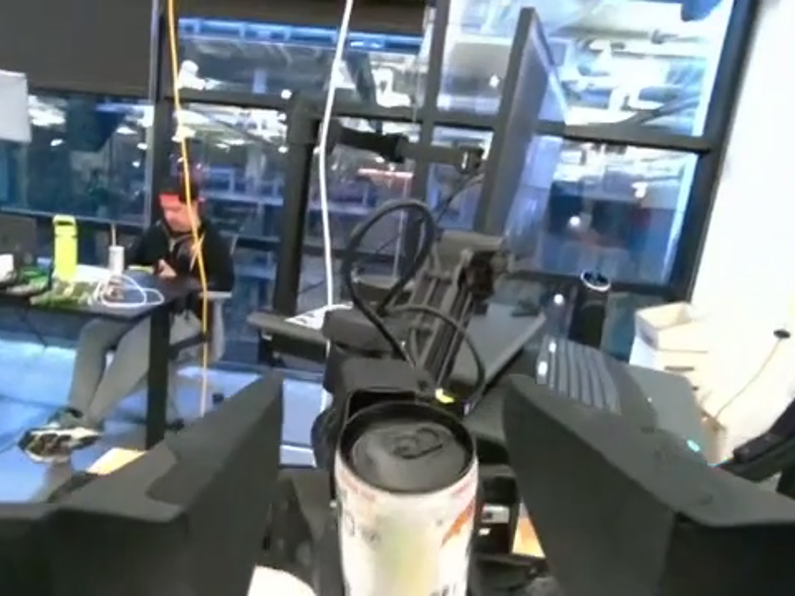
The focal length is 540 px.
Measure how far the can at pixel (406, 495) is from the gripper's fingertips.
9.7 centimeters
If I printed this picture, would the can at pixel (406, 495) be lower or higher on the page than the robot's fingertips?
lower
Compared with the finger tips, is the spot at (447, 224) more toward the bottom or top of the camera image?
top
